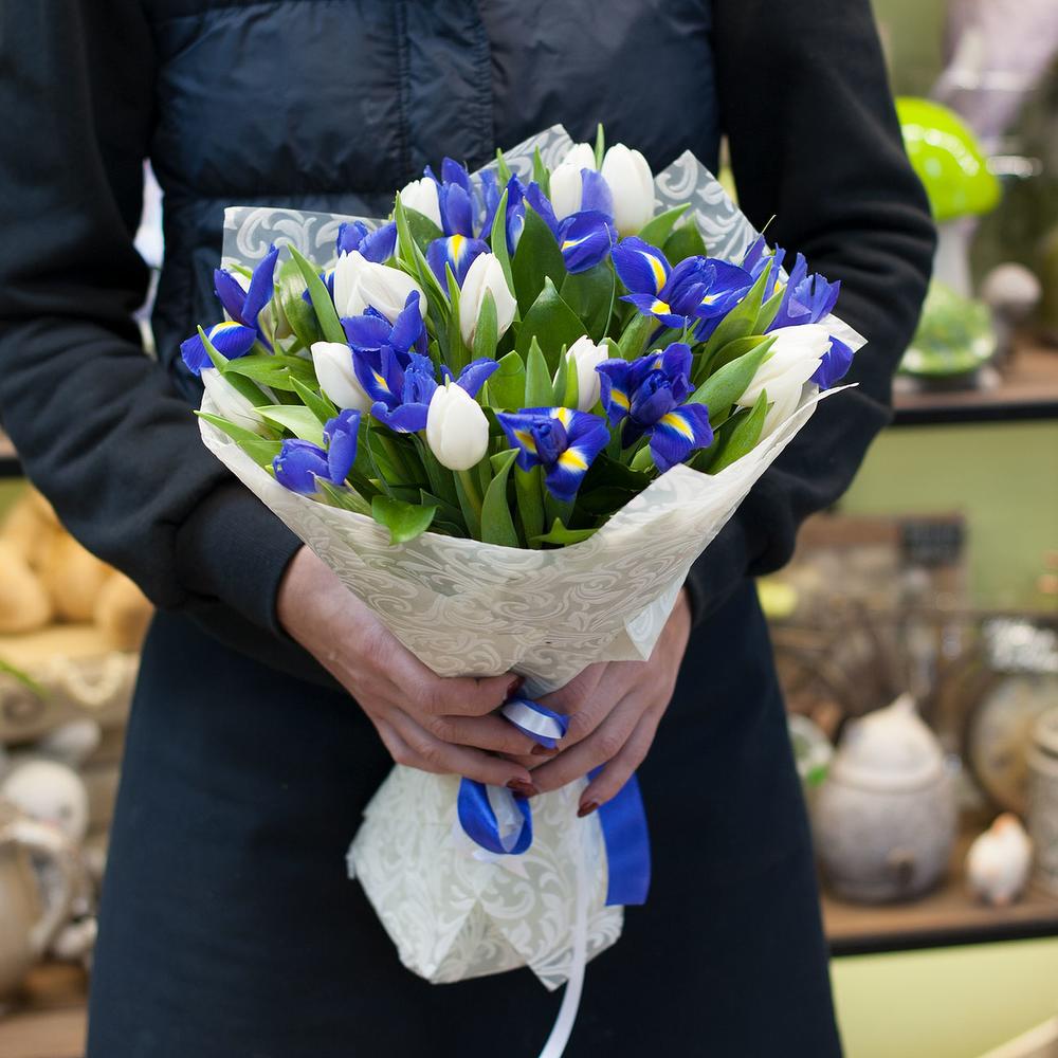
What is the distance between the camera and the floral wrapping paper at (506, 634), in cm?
110.1 cm
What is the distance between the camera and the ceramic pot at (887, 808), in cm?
218.4 cm
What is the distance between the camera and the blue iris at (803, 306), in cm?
110.8 cm
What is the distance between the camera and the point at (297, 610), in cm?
123.0 cm
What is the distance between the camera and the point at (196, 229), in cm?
136.8 cm
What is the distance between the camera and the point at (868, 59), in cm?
140.7 cm
